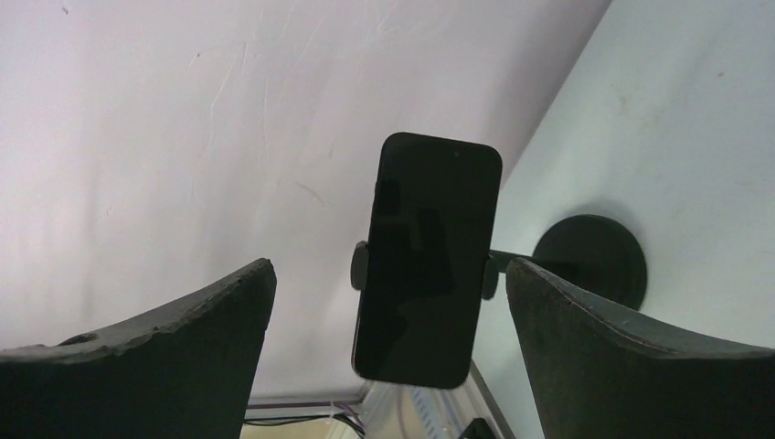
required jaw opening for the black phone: 69 mm
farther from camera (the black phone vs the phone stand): the phone stand
